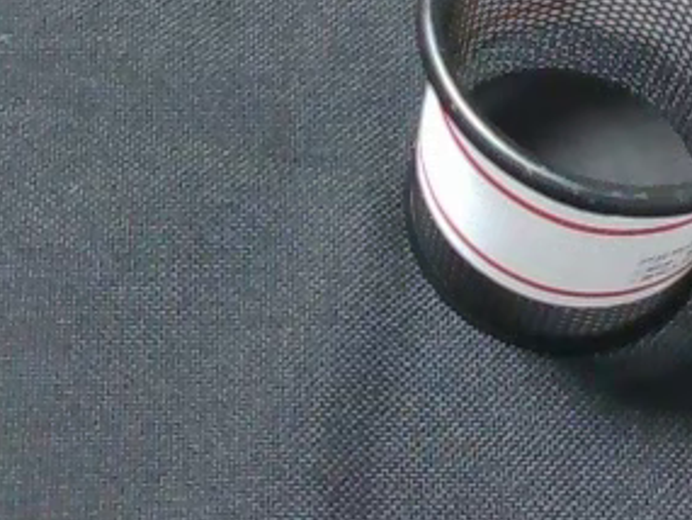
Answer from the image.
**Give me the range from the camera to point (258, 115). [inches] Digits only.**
15.0

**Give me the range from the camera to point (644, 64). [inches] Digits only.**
13.8

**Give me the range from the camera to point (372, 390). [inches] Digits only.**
13.8

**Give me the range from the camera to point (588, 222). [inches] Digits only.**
11.1

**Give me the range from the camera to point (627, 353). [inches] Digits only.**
14.0

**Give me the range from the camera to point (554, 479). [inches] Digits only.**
13.5

